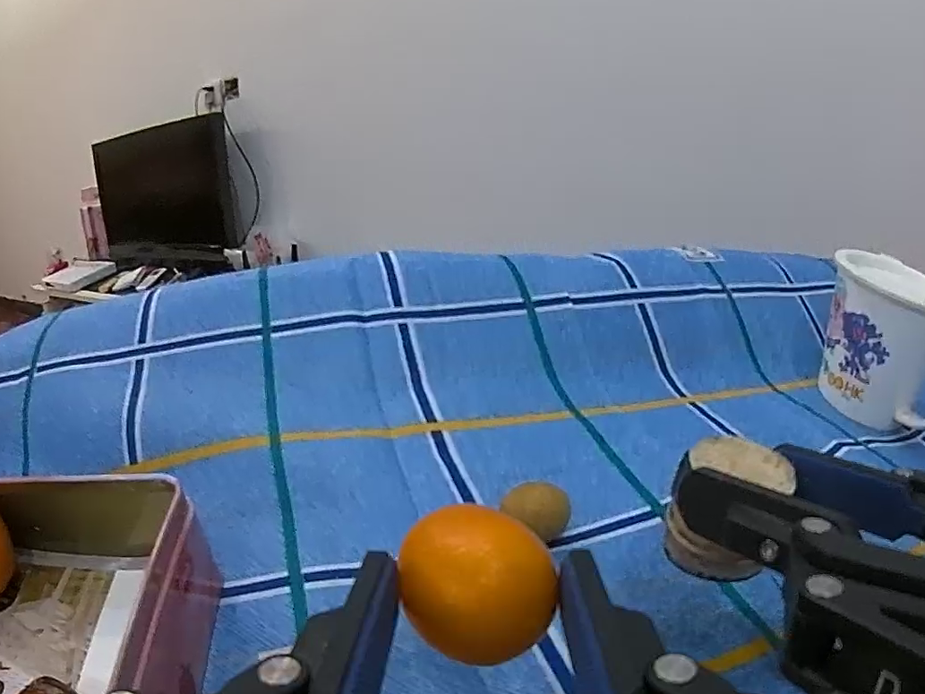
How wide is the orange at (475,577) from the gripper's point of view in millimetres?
About 38 millimetres
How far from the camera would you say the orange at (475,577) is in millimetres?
About 112 millimetres
